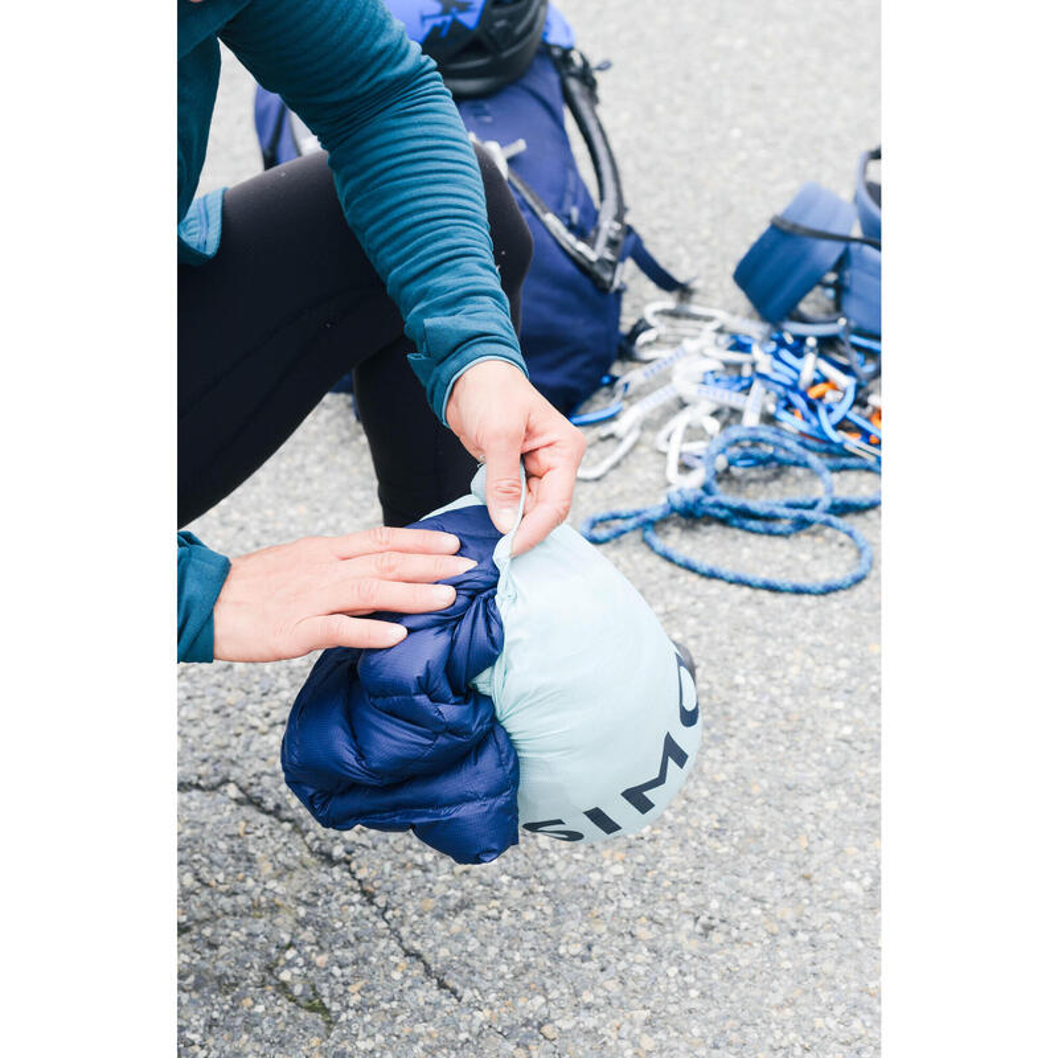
the black legging vs the light blue stuff sack, which is further away -> the black legging
Is the navy blue down jacket located at column 414, row 722 more distant from the camera than 2.9 m? Reply YES or NO. -> NO
Along the viewing direction, how far away is point column 245, row 702? -> about 1.75 m
Identify the one closer to the camera: the jacket cuff located at column 196, row 597 or the coiled blue rope located at column 753, row 511. -> the jacket cuff
Estimate the distance between the camera and point column 454, row 373. -> about 1.37 m
